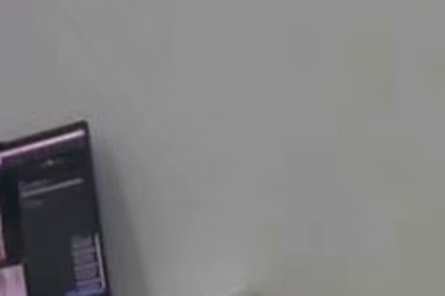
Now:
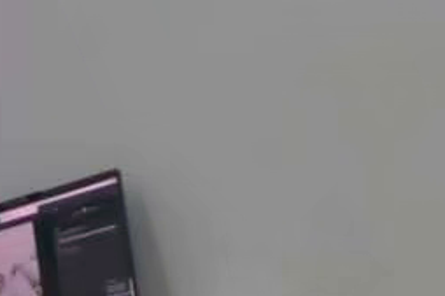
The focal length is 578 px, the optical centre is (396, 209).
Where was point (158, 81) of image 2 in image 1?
[130, 31]
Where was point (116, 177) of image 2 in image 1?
[83, 129]
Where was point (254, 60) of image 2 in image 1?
[230, 13]
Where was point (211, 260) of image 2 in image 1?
[180, 217]
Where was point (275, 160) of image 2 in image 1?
[250, 116]
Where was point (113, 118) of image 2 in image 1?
[81, 68]
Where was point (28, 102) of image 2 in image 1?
out of view
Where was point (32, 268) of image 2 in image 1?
out of view
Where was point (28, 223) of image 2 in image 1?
out of view
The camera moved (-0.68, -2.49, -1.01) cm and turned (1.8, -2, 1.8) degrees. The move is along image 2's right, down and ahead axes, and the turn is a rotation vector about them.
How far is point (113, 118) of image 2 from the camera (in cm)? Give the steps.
Match in image 1: (81, 68)
Lens distortion: small
Without the rotation = (81, 68) rotated by (-1.8, 2, -1.8) degrees = (105, 99)
Shift in y = 99 - 118 = -19 px
Pixels from centre = 99 - 209 = -110 px
Depth = (focal length * move down - pixels from centre * move ahead) / shift = (578 * (-2.49) - (-110) * (-1.01)) / (-19) = (-1439.22 - 111.1) / (-19) = -1550.32 / (-19) = 81.6 cm
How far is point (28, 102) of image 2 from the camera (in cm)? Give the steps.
Match in image 1: out of view, so can't triangulate
Estimated depth ~ 86.7 cm
